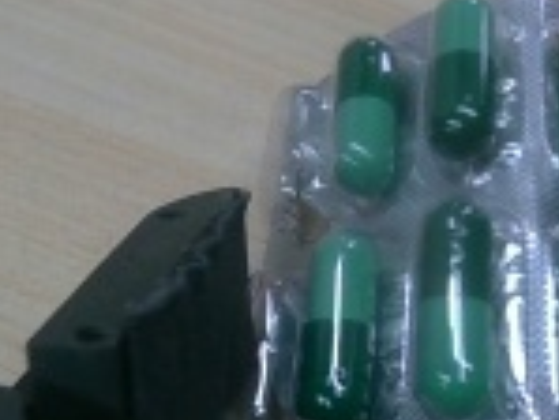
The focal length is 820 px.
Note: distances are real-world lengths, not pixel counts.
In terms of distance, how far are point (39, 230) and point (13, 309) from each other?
0.040ft

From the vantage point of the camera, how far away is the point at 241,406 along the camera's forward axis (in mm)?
87

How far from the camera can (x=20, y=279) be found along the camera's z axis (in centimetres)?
12.3

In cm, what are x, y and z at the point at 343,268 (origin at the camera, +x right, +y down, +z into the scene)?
(0.7, 0.6, 8.4)

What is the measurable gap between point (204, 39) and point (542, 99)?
0.220ft

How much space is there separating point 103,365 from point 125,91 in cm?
7.9

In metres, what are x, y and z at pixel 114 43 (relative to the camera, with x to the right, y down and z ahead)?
(-0.027, -0.028, 0.141)

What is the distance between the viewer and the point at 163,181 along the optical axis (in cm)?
12.7

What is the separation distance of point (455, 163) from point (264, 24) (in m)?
0.061

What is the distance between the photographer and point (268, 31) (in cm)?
13.8

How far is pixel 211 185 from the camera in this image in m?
0.126

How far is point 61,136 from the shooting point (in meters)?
0.134

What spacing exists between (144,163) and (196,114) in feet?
0.037

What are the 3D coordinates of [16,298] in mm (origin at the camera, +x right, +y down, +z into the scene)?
(-36, 12, 122)

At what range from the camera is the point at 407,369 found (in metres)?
0.080

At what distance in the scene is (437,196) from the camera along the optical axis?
0.287 feet

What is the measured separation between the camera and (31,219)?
12.8cm
